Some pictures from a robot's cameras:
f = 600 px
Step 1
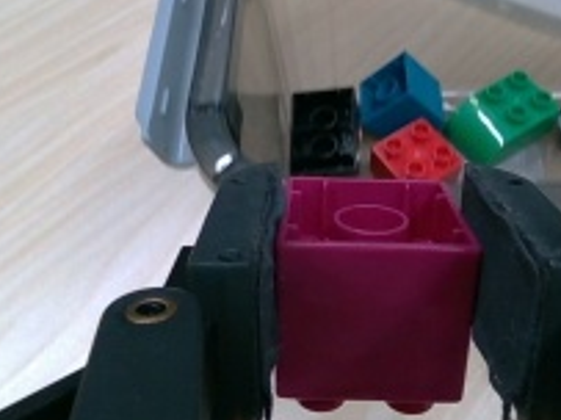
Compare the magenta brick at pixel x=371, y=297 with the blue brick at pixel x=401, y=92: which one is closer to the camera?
The magenta brick

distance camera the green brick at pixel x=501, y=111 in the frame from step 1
28.9 cm

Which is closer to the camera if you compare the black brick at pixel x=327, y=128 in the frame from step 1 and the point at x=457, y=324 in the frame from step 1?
The point at x=457, y=324 in the frame from step 1

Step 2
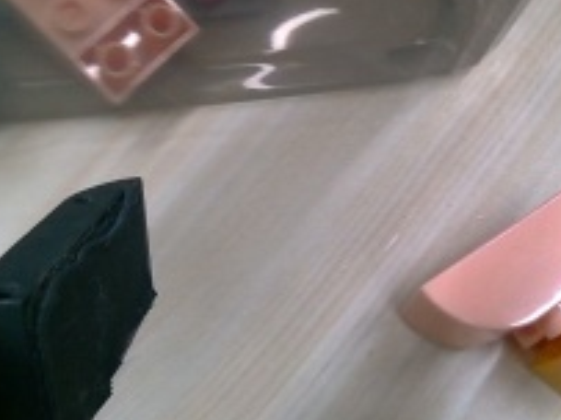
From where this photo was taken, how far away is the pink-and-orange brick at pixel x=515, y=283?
12.6 cm

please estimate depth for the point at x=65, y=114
18.1 cm

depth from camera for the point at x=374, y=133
17.4 cm

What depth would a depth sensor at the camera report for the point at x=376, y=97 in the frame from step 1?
30.2 cm

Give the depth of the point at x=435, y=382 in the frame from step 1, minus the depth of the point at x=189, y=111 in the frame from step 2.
-8.3 cm

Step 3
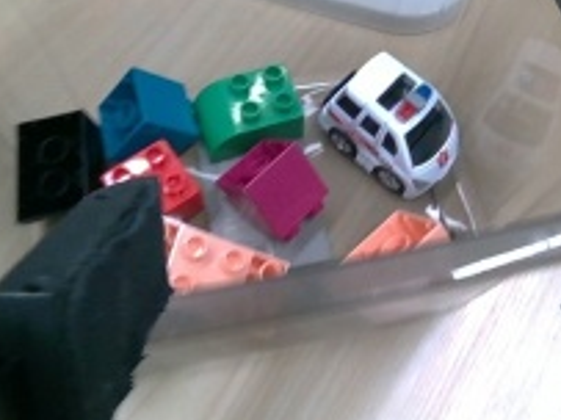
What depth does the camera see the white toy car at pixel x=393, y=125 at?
25.3 cm

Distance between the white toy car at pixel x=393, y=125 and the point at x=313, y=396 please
11.8 cm

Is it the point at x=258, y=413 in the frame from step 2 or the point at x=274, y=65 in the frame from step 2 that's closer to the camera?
The point at x=258, y=413 in the frame from step 2

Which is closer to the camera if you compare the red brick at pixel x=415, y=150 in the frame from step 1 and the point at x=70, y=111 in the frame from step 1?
The red brick at pixel x=415, y=150 in the frame from step 1

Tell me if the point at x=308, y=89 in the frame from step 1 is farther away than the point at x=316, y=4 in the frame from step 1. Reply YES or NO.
YES

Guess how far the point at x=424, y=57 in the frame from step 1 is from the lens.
33.9 cm

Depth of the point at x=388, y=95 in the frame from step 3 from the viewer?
25.7 cm

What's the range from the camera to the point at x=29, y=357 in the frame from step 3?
7.3 cm

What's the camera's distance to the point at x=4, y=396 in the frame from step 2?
6.9 cm

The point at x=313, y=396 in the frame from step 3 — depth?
25.0 cm

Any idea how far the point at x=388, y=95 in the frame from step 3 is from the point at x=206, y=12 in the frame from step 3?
13.1 cm

